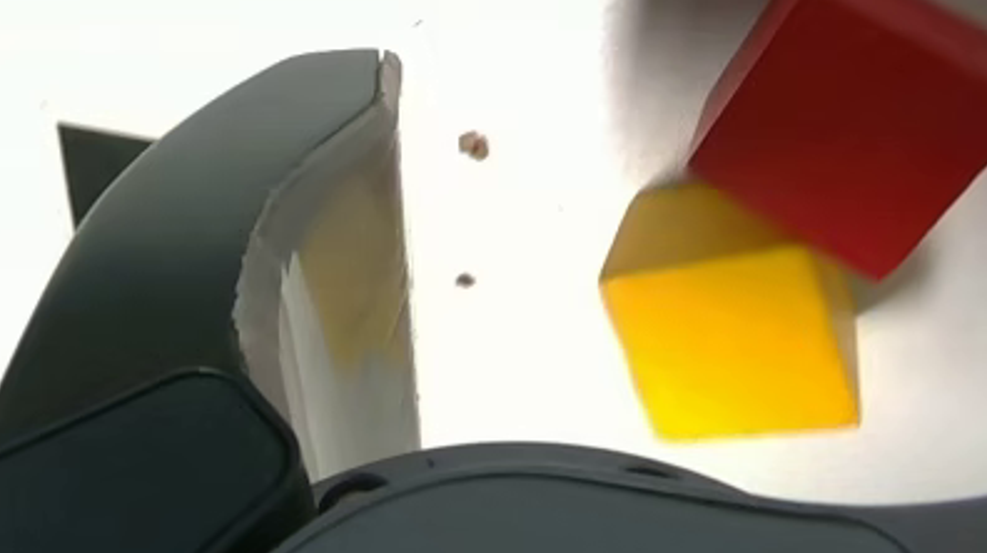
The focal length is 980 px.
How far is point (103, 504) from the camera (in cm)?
6.6
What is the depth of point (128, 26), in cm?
26.4
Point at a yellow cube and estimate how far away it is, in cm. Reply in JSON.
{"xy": [729, 312], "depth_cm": 18.8}
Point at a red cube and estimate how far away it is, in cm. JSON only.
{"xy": [866, 100], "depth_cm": 16.1}
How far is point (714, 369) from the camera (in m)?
0.193
